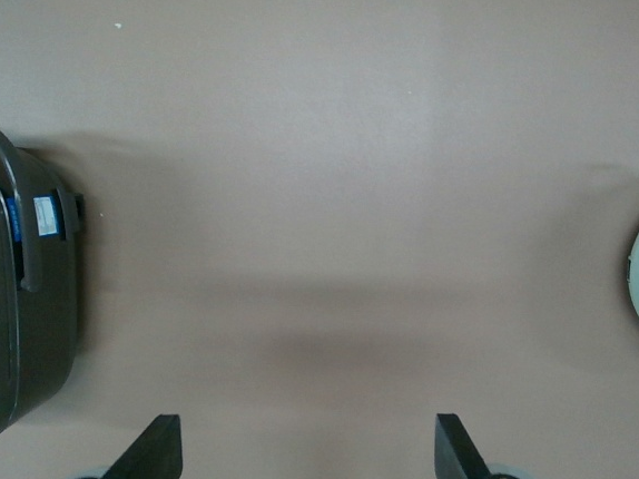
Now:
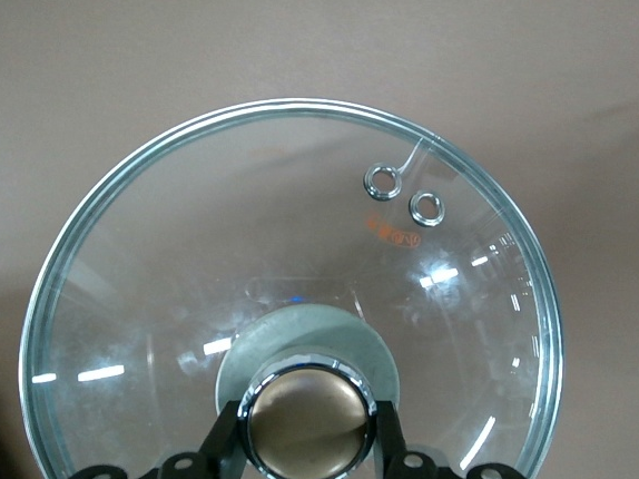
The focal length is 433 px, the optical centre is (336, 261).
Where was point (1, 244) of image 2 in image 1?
[162, 118]
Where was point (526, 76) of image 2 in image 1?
[556, 124]
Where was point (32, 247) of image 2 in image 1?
[183, 128]
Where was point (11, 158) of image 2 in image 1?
[199, 63]
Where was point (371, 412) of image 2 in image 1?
moved
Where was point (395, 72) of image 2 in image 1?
[475, 94]
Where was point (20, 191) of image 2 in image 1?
[194, 86]
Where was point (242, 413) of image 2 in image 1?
moved
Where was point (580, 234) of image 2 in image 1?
[564, 243]
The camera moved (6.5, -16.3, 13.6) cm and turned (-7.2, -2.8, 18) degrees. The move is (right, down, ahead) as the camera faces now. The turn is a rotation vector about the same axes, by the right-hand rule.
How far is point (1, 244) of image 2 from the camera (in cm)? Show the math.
Same point in image 1: (162, 118)
Lens distortion: small
Without the rotation = (162, 118) rotated by (7.2, 2.8, -18) degrees = (134, 120)
Parallax in x = 134 - 1 = 133 px
Pixels from centre = 134 - 336 = -202 px
Depth = (focal length · move right - pixels from centre · move ahead) / parallax = (433 · 6.5 - (-202) · 13.6) / 133 = (2814.5 - (-2747.2)) / 133 = 5561.7 / 133 = 41.8 cm
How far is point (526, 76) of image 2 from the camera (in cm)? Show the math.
Same point in image 1: (556, 124)
Lens distortion: small
Without the rotation = (556, 124) rotated by (7.2, 2.8, -18) degrees = (530, -14)
Parallax in y = -14 - 76 = -90 px
Pixels from centre = -14 - 261 = -275 px
Depth = (focal length · move down - pixels from centre · move ahead) / parallax = (433 · (-16.3) - (-275) · 13.6) / (-90) = (-7057.9 - (-3740)) / (-90) = -3317.9 / (-90) = 36.9 cm
